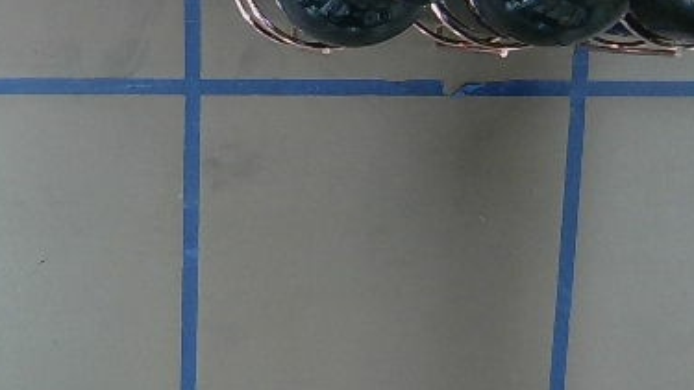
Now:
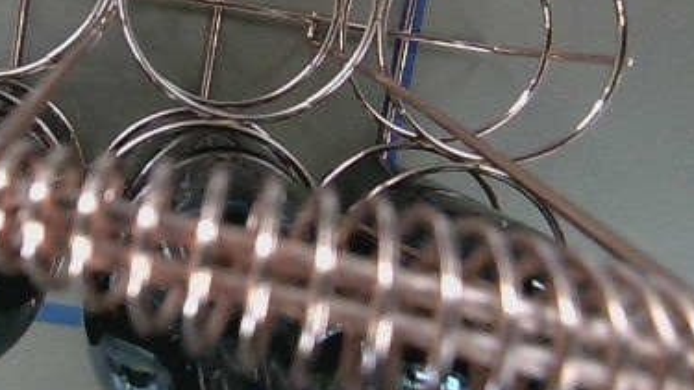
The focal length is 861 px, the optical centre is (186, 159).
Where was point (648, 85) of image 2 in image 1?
out of view
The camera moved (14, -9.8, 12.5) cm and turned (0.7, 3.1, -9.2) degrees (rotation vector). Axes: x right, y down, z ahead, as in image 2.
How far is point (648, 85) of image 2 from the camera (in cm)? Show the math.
Same point in image 1: out of view, so can't triangulate
Depth: about 41.0 cm
